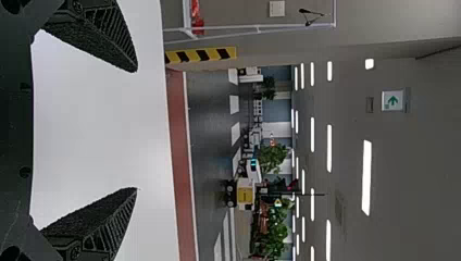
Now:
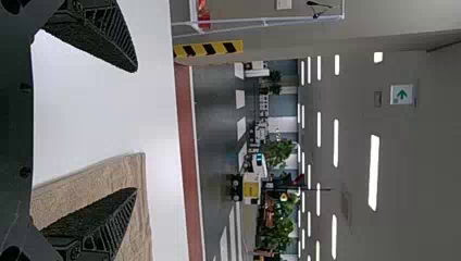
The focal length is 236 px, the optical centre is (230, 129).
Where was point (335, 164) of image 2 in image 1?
[329, 169]
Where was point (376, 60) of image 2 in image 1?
[368, 66]
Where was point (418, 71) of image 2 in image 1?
[407, 77]
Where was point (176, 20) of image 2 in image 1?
[169, 26]
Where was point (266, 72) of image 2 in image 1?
[260, 77]
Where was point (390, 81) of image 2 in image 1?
[382, 87]
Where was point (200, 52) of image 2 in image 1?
[194, 58]
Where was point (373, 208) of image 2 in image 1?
[367, 213]
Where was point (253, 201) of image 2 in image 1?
[248, 207]
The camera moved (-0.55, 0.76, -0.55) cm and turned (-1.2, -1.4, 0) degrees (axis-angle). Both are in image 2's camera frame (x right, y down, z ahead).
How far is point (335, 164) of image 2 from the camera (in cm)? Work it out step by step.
Match in image 1: (329, 169)
Lens distortion: small
Corrected for the turn = (329, 169) rotated by (1.2, 1.4, 0) degrees = (336, 164)
Shift in x = 336 - 335 = 1 px, too small to triangulate
Estimated depth ≈ 639.0 cm
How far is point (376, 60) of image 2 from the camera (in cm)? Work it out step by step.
Match in image 1: (368, 66)
Lens distortion: small
Corrected for the turn = (368, 66) rotated by (1.2, 1.4, 0) degrees = (377, 60)
Shift in x = 377 - 376 = 1 px, too small to triangulate
Estimated depth ≈ 369.0 cm
